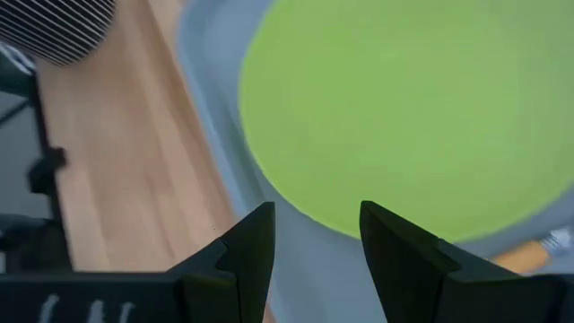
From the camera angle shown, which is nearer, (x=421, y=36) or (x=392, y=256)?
(x=392, y=256)

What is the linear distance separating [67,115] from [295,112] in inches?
11.47

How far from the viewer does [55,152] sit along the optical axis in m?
0.329

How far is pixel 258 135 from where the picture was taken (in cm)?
23.0

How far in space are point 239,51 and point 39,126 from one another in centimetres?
28.0

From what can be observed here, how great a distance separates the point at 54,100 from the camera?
358 millimetres

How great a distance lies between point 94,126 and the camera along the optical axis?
324 mm

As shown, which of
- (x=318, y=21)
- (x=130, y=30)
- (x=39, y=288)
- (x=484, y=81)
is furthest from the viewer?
(x=130, y=30)

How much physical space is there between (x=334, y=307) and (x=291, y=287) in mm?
34

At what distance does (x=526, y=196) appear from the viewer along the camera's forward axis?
0.168 meters

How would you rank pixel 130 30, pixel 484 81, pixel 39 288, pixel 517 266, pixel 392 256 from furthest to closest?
pixel 130 30
pixel 484 81
pixel 517 266
pixel 392 256
pixel 39 288

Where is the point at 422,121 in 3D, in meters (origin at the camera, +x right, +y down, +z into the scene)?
(0.097, -0.030, 0.208)

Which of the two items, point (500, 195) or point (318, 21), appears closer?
point (500, 195)

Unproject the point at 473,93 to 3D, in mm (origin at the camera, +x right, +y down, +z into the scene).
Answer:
(129, -48, 201)

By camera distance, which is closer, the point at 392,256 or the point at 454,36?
the point at 392,256

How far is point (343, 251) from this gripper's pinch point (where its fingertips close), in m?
0.114

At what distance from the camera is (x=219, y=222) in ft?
0.815

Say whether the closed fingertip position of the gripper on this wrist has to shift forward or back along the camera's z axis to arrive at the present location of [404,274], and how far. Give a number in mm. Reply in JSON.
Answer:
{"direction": "back", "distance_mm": 36}

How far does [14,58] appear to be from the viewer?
388 mm

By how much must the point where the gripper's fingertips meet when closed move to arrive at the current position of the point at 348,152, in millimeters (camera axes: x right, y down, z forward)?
(35, -27, 110)

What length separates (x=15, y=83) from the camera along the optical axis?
39.2cm

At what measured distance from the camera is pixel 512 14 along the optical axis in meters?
0.199

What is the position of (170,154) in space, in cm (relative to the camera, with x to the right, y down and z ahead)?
(-11.3, -0.8, 28.1)

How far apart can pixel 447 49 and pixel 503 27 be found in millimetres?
37

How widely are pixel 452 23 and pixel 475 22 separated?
0.015m

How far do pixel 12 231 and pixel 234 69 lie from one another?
0.316 m

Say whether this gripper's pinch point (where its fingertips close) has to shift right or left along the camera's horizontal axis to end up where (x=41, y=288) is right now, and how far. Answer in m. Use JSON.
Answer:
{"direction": "left", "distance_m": 0.041}
